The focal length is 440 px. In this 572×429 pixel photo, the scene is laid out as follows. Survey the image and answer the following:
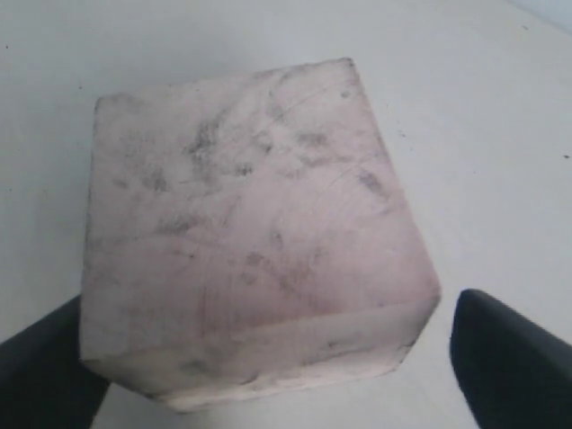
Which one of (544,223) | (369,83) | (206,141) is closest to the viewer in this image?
(206,141)

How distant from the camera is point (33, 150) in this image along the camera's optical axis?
0.224 m

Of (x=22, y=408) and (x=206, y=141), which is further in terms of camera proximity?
(x=206, y=141)

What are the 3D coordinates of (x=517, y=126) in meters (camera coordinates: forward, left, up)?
(0.205, -0.107, 0.041)

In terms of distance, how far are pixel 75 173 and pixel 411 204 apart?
0.519 feet

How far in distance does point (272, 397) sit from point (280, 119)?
0.328 ft

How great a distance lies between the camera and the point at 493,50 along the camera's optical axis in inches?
9.10

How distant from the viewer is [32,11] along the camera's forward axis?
0.285m

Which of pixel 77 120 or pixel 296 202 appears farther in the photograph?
pixel 77 120

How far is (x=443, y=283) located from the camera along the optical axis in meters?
0.172

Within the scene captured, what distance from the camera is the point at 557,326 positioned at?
161 millimetres

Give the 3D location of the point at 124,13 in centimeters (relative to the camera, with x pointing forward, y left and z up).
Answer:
(27.5, 10.1, 12.5)

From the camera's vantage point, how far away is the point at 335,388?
156 mm

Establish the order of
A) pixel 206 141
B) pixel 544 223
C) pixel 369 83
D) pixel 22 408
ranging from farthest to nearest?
pixel 369 83 → pixel 544 223 → pixel 206 141 → pixel 22 408

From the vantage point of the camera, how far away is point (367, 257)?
0.089 meters

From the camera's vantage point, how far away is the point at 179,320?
85 mm

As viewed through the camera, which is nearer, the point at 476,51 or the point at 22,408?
the point at 22,408

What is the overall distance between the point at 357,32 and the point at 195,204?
0.629ft

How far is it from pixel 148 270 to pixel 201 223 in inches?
0.56

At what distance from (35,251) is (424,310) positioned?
0.567 feet

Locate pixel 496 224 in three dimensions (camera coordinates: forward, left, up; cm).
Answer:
(18.2, -8.5, -0.4)

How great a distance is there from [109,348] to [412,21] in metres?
0.237

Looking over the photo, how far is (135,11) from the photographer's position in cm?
27.6
